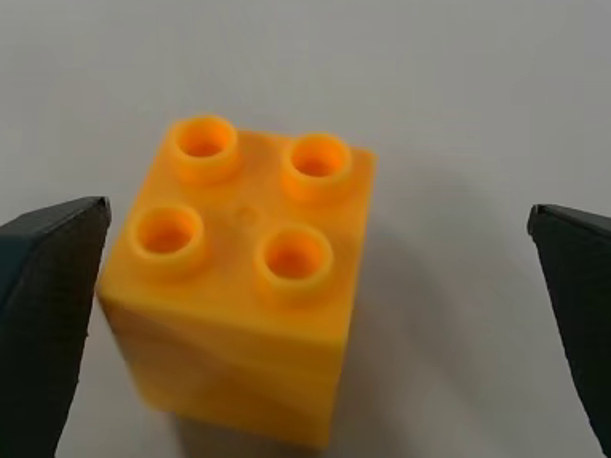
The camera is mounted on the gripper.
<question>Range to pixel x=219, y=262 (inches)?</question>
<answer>roughly 3.4 in</answer>
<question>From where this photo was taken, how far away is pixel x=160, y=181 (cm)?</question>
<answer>roughly 9.7 cm</answer>
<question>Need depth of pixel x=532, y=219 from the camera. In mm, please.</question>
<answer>roughly 103 mm</answer>
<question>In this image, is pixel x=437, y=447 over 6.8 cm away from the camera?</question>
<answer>yes</answer>
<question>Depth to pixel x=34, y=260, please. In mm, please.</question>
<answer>roughly 72 mm</answer>
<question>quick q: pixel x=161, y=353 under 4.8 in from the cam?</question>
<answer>yes</answer>
